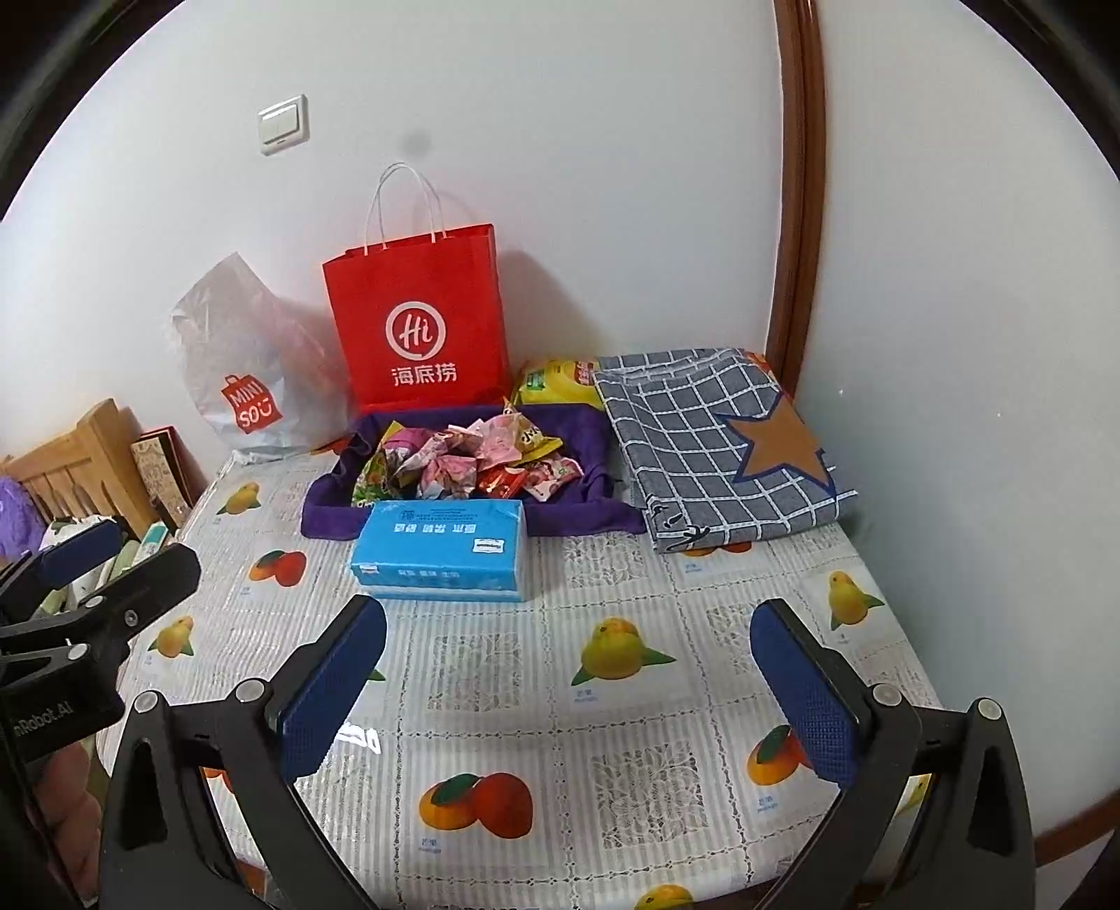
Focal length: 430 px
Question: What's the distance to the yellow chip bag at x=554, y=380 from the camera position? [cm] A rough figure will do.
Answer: 62

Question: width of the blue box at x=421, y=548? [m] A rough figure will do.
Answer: 0.09

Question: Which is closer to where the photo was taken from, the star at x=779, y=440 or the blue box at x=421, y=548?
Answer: blue box

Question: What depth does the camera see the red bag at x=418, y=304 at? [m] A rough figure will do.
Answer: 0.50

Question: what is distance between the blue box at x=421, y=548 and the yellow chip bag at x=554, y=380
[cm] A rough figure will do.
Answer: 35

